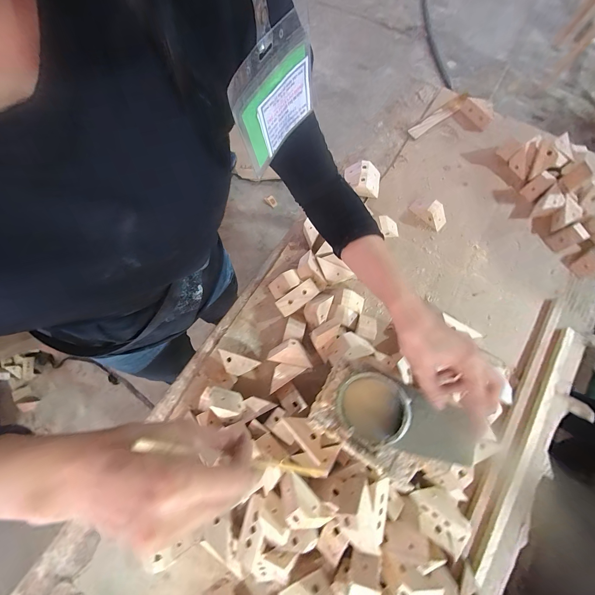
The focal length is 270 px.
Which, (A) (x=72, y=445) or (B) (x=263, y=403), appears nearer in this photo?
(A) (x=72, y=445)

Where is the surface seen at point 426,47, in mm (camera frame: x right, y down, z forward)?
(992, -1923, 2049)

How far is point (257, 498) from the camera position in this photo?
0.419m

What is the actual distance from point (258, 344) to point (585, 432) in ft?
3.204

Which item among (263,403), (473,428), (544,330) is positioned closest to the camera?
(473,428)

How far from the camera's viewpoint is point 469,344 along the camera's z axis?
0.290 metres

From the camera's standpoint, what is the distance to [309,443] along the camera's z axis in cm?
39.5

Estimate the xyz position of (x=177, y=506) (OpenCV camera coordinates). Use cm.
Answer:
(-7.2, 12.5, 16.0)

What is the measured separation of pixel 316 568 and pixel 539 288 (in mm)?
673

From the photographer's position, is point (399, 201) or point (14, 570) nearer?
point (399, 201)

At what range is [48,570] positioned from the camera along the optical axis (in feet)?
1.459

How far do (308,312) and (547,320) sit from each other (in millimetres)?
495

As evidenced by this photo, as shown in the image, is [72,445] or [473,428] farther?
[473,428]

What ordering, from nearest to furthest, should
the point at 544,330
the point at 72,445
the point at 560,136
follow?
1. the point at 72,445
2. the point at 544,330
3. the point at 560,136

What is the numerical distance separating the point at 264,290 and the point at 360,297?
0.203m

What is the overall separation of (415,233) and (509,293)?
233mm

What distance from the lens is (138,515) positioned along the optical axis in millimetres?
159

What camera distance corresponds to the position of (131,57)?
15.4 centimetres

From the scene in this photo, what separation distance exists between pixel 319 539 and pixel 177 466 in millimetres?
357

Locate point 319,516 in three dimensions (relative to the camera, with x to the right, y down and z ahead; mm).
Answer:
(31, 301, 365)

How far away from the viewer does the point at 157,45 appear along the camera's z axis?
15.2 centimetres

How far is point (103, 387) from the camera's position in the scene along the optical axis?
1.302 metres

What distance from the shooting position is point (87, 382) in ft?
4.344
